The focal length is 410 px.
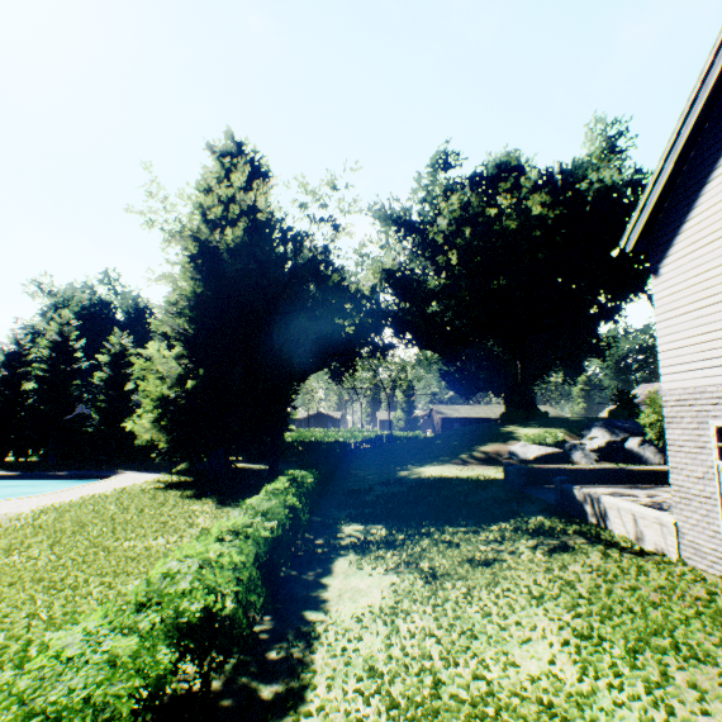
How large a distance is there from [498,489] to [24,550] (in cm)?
1673

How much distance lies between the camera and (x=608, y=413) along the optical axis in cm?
3575

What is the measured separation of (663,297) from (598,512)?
5.97m

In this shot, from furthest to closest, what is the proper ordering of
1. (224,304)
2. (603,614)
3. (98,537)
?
(224,304)
(98,537)
(603,614)

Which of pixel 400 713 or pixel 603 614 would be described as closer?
pixel 400 713

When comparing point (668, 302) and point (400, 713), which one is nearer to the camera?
point (400, 713)

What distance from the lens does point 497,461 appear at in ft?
92.6

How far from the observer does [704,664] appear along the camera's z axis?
4.81 metres

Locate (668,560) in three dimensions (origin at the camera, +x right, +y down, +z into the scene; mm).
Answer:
(6211, 4042, 8070)

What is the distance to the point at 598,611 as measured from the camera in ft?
20.1

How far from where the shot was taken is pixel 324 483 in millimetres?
20588

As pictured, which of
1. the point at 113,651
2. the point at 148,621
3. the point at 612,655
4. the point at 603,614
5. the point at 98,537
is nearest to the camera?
the point at 113,651

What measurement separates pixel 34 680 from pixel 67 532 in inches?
516

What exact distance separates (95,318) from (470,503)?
2308 inches

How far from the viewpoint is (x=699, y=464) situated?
25.5ft

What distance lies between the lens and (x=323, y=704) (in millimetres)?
5077

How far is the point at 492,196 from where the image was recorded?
43951 mm

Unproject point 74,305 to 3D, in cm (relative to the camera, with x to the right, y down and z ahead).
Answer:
(-3708, -706, 5289)

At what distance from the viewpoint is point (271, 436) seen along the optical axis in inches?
1083

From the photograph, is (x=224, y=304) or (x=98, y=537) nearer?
(x=98, y=537)

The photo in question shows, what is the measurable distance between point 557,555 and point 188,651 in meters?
7.66

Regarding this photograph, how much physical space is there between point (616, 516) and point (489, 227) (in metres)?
39.0

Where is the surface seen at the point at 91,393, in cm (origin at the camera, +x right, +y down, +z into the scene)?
(-3631, 442, 5497)
